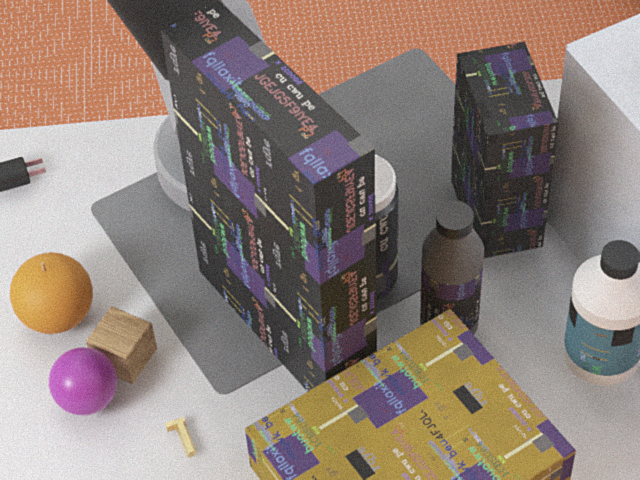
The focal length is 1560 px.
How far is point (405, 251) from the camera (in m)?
1.419
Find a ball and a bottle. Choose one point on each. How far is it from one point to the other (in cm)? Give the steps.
Ball: at (82, 381), depth ~ 128.6 cm
Bottle: at (605, 316), depth ~ 125.1 cm
Gap across the image ~ 42.8 cm
Depth gap = 128.6 - 125.1 = 3.5 cm
Straight-line distance = sqrt(gap across the image**2 + depth gap**2) = sqrt(42.8**2 + 3.5**2) = 42.9 cm
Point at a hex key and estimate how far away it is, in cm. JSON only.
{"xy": [183, 435], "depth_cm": 130.2}
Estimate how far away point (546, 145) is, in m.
1.302
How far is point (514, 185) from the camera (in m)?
1.335
